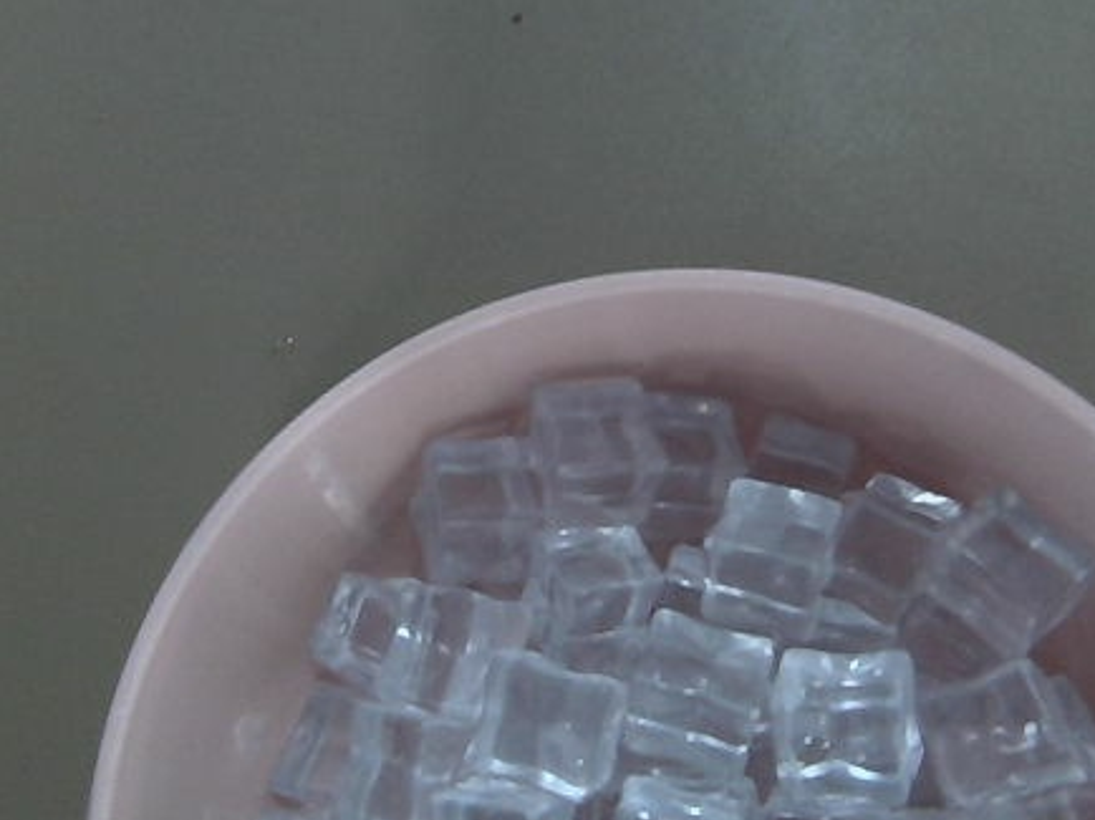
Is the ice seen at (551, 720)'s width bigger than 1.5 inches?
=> no
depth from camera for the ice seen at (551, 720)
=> I'd say 0.222 meters.
